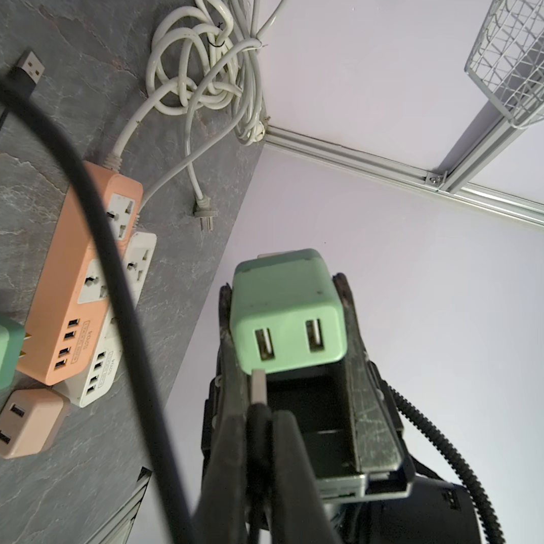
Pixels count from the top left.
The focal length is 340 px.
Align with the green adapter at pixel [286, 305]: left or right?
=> Right!
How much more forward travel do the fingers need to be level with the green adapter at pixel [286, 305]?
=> Roughly 2.4 cm.
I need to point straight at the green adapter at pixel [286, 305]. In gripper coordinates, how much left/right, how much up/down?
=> 1.2 cm to the right, then 2.3 cm up.
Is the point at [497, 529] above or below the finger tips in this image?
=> Below.
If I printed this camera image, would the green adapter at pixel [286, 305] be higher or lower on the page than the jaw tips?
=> Higher.
